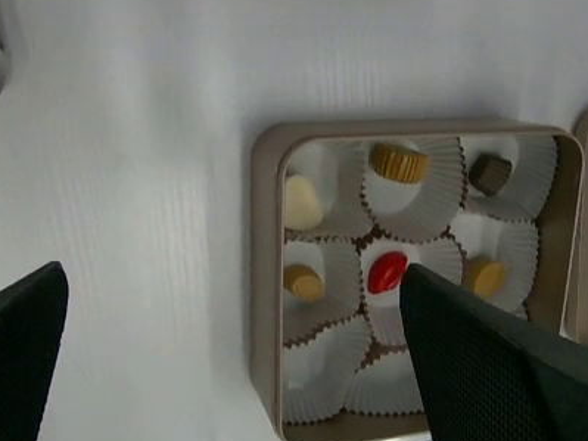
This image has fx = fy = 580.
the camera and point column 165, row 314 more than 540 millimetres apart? no
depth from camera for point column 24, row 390 111 millimetres
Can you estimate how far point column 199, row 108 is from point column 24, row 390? 233 millimetres
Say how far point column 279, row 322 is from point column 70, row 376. 137 millimetres
